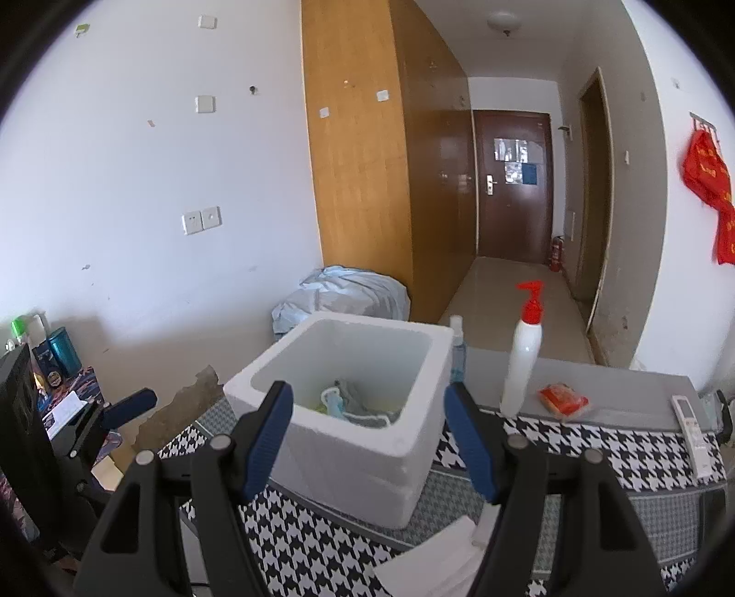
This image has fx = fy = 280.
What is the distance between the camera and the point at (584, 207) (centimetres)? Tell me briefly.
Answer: 186 cm from the camera.
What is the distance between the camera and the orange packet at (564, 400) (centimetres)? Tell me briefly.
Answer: 33 cm from the camera.
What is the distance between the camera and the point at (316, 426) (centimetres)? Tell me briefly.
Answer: 19 cm from the camera.
